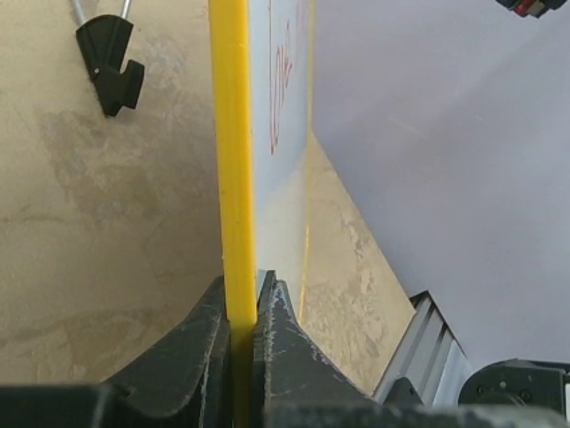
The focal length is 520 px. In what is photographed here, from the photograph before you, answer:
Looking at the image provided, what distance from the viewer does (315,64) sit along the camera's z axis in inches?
26.01

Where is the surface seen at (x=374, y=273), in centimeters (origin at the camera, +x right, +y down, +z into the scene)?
(10.0, 6.6, 58.6)

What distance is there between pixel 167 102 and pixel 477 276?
1.438ft

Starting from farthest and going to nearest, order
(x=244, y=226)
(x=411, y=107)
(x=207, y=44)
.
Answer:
(x=411, y=107) → (x=207, y=44) → (x=244, y=226)

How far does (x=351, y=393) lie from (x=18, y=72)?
0.996 ft

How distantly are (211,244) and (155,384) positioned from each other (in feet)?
0.990

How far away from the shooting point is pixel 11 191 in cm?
26.3

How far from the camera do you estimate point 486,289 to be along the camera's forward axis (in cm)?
64.8

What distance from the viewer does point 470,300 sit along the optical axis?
2.162 feet

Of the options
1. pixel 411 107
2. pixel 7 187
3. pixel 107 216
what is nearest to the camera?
pixel 7 187

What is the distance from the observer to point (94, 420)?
0.038 metres

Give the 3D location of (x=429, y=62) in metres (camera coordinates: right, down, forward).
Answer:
(0.168, -0.177, 0.607)

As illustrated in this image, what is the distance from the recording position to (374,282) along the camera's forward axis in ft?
1.883

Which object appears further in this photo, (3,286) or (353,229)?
(353,229)

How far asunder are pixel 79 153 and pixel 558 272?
0.545 metres

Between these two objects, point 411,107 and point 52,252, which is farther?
point 411,107

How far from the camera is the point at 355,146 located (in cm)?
66.5

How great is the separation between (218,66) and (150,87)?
1.103 feet

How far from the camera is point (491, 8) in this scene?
570mm

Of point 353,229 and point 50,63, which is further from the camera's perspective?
point 353,229

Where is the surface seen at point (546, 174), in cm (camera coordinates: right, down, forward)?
(29.6, -4.5, 58.9)

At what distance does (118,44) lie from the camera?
34.8cm

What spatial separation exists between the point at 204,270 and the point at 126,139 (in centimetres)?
10.4
